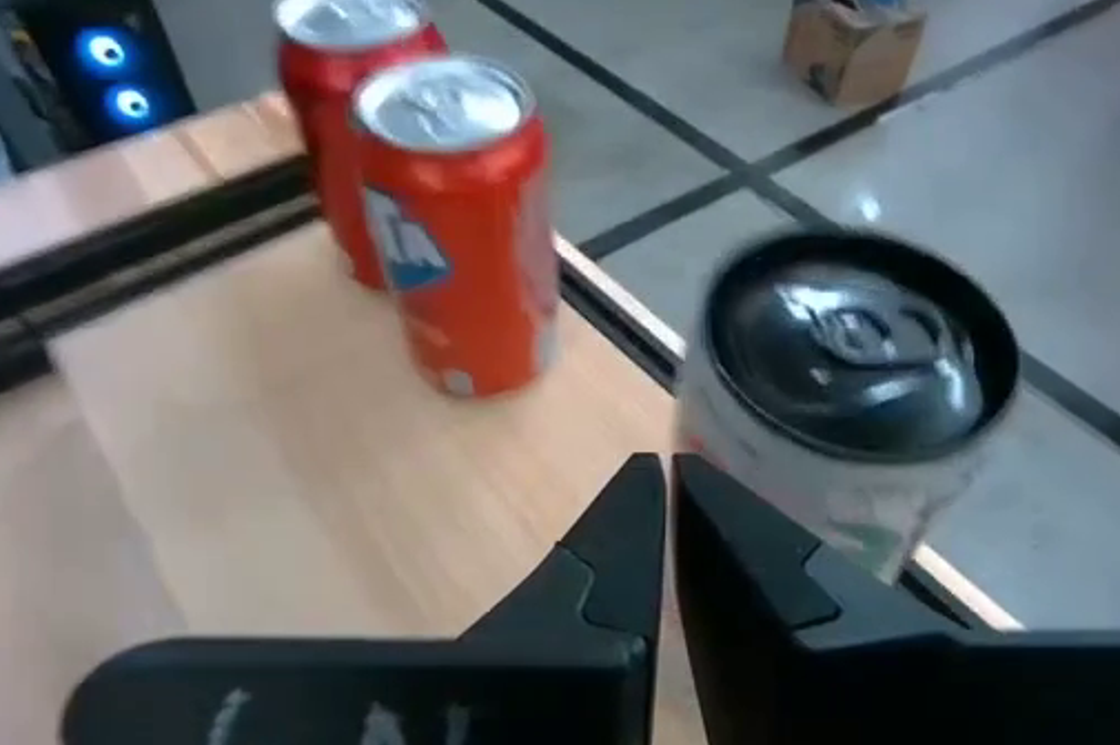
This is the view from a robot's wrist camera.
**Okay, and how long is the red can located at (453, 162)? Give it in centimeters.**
approx. 12.6 cm

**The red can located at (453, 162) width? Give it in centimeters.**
approx. 5.8 cm

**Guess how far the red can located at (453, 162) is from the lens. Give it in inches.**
approx. 8.6 in

